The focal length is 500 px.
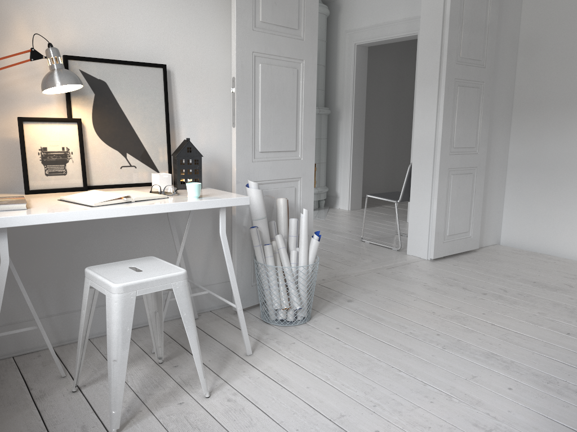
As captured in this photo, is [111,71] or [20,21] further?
[111,71]

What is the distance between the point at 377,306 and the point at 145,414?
163 centimetres

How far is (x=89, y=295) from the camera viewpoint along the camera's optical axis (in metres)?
2.00

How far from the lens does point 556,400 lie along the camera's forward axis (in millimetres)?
2046

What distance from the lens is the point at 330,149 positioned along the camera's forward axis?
6.86 metres

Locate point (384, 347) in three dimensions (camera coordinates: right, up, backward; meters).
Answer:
(0.48, -0.67, -2.51)

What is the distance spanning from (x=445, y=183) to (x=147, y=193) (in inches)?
107

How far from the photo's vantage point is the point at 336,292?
3337mm

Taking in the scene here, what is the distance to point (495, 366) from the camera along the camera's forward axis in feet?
7.63

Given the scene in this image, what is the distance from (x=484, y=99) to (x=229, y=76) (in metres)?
2.46

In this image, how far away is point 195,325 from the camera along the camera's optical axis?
6.47ft

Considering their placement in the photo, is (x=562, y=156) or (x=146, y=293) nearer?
(x=146, y=293)

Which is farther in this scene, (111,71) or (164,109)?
(164,109)

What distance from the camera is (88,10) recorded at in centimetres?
234

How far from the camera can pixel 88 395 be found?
2.03 m

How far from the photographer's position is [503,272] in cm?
388

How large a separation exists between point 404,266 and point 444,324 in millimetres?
1207

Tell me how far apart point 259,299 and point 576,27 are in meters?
3.54

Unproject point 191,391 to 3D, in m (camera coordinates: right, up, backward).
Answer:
(-0.40, -0.73, -2.06)

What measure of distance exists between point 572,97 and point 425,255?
1.83m

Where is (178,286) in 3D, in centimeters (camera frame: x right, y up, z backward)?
(-42, -27, -191)

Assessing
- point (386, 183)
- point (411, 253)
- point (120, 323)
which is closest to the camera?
point (120, 323)

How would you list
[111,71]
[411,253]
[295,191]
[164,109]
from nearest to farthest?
[111,71] → [164,109] → [295,191] → [411,253]
